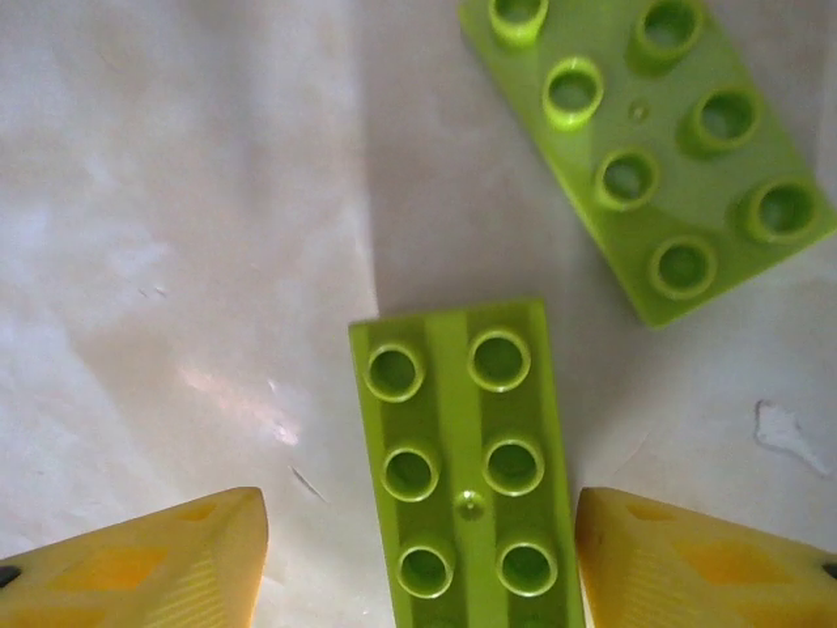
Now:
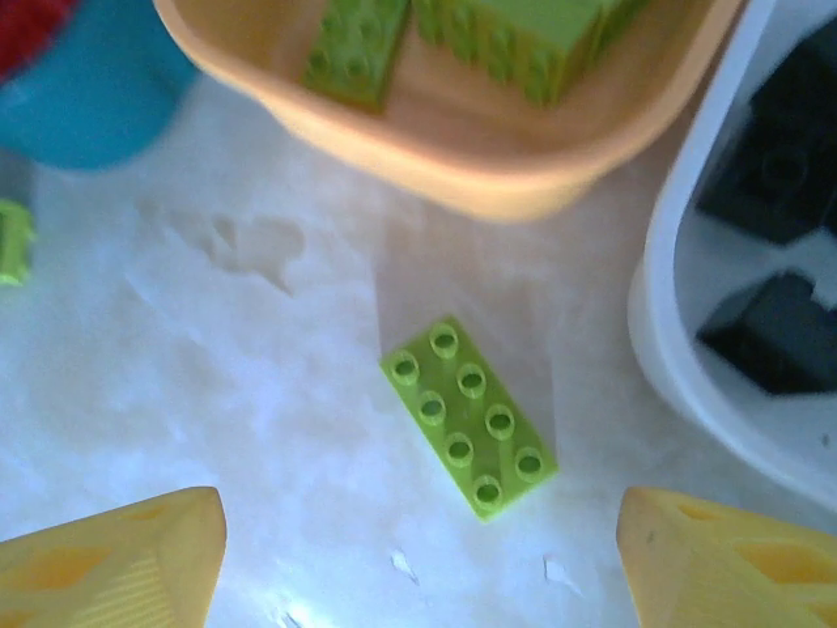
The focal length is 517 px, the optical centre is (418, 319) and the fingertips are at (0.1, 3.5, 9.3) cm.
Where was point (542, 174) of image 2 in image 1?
out of view
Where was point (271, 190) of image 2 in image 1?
out of view
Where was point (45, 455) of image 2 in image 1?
out of view
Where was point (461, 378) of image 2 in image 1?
[643, 25]
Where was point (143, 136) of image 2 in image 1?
out of view
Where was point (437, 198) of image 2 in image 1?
out of view
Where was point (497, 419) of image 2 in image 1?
[717, 113]
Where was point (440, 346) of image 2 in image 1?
out of view
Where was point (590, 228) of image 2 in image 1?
out of view
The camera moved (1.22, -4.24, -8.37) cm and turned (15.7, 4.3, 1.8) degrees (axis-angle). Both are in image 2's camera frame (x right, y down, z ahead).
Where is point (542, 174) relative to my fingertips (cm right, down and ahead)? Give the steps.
Match in image 1: out of view, so can't triangulate
Depth by eye ≈ 12.4 cm
Right of the camera = (x - centre x) × depth / focal length = (542 - 418) × 12.4 / 517 = 3.0 cm
Down from the camera = (y - centre y) × depth / focal length = (174 - 319) × 12.4 / 517 = -3.5 cm
From the fingertips = (right, down, depth) - fingertips = (3.0, -3.5, 12.4) - (0.1, 3.5, 9.3) = (2.9, -7.0, 3.1) cm
Between the fingers? no
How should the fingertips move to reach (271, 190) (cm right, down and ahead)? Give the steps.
Match in image 1: out of view, so can't triangulate
Depth by eye ≈ 20.5 cm
Right of the camera = (x - centre x) × depth / focal length = (271 - 418) × 20.5 / 517 = -5.8 cm
Down from the camera = (y - centre y) × depth / focal length = (190 - 319) × 20.5 / 517 = -5.1 cm
From the fingertips = (right, down, depth) - fingertips = (-5.8, -5.1, 20.5) - (0.1, 3.5, 9.3) = (-5.9, -8.6, 11.2) cm
Between the fingers? no
